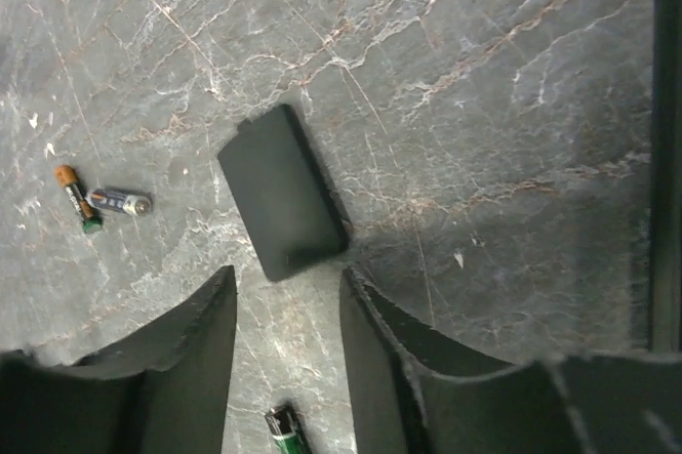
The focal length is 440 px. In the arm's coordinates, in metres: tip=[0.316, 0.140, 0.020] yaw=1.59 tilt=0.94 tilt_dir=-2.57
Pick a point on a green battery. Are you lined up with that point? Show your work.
Green battery: pixel (281, 418)
Where the gripper would land if lowered vertically: (307, 268)
Error right in the image ≈ -0.012 m
Error up in the image ≈ -0.061 m
Image right, in the arm's axes = (cos(yaw), sin(yaw)) = (cos(1.59), sin(1.59)) = (-0.019, 1.000)
Image up, in the arm's axes = (-sin(yaw), cos(yaw)) = (-1.000, -0.019)
Move = error right × image right + error up × image up = -0.012 × (-0.019, 1.000) + (-0.061) × (-1.000, -0.019) = (0.061, -0.011) m
Goal = tip + move = (0.316, 0.140) + (0.061, -0.011) = (0.377, 0.129) m
Distance to move = √(0.061² + (-0.011)²) = 0.062 m
Lined up (within 0.02 m)? 0.062 ≥ 0.02, so no
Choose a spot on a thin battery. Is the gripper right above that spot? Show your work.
Thin battery: pixel (109, 200)
Where the gripper would land if lowered vertically: (307, 268)
Error right in the image ≈ -0.116 m
Error up in the image ≈ 0.020 m
Image right, in the arm's axes = (cos(yaw), sin(yaw)) = (cos(1.59), sin(1.59)) = (-0.019, 1.000)
Image up, in the arm's axes = (-sin(yaw), cos(yaw)) = (-1.000, -0.019)
Move = error right × image right + error up × image up = -0.116 × (-0.019, 1.000) + 0.020 × (-1.000, -0.019) = (-0.018, -0.116) m
Goal = tip + move = (0.316, 0.140) + (-0.018, -0.116) = (0.298, 0.024) m
Distance to move = √((-0.018)² + (-0.116)²) = 0.117 m
Lined up (within 0.02 m)? 0.117 ≥ 0.02, so no
